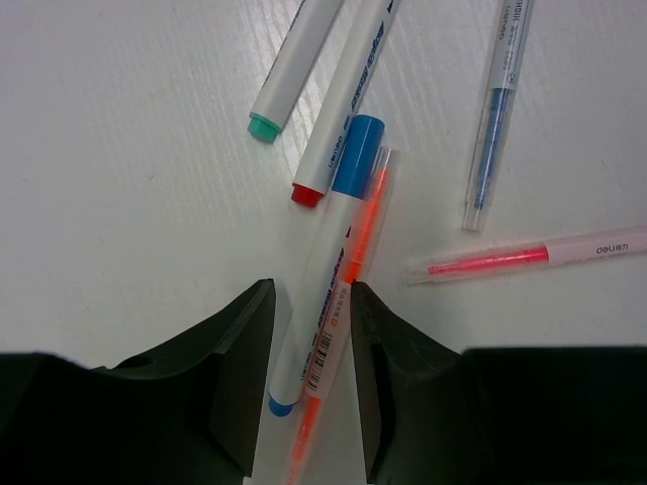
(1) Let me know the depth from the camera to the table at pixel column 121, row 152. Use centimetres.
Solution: about 15.6 cm
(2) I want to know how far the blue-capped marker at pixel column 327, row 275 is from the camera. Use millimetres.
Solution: about 156 mm
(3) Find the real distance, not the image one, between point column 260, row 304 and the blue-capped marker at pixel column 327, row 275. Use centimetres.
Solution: about 3.9 cm
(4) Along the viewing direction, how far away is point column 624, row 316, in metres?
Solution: about 0.156 m
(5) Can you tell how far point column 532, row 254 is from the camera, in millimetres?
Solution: about 154 mm
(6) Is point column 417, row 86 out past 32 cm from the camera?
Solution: no
